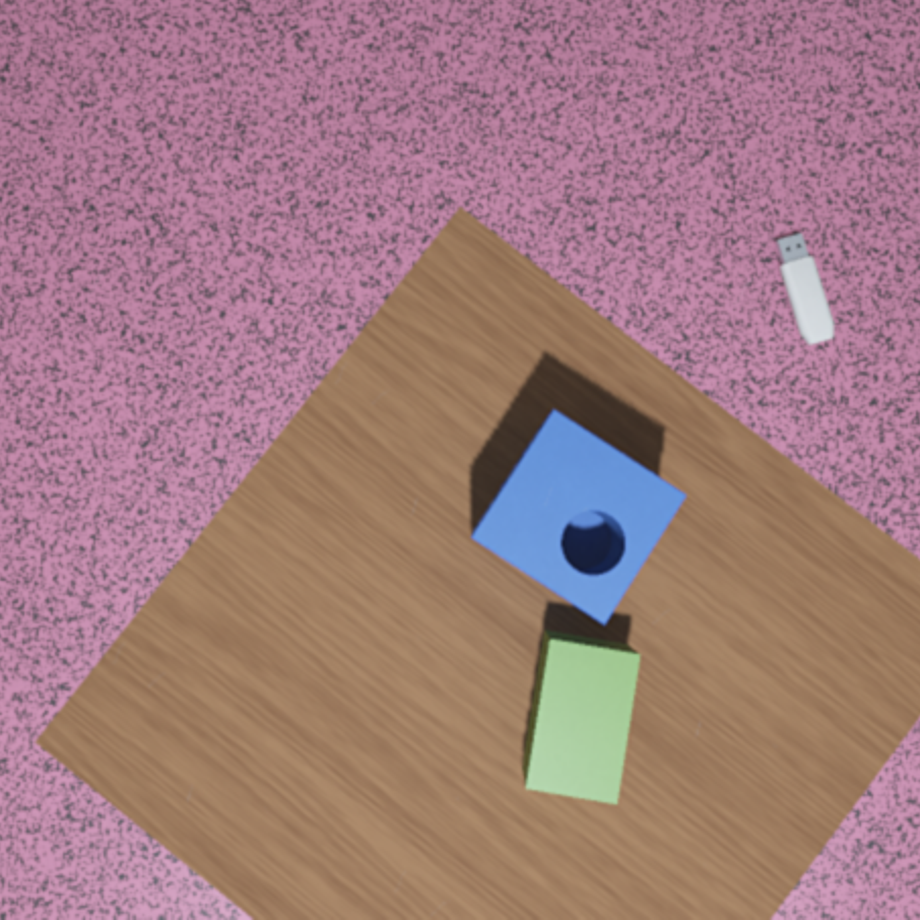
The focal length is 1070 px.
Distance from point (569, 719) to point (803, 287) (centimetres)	22.8
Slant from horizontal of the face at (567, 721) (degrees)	0
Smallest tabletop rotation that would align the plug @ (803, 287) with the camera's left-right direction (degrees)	74
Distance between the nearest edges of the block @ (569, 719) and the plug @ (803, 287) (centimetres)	16.5
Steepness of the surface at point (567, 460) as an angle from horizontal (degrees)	0
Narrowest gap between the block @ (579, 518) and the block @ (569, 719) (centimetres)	1.3
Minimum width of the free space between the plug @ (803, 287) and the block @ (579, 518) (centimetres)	10.2
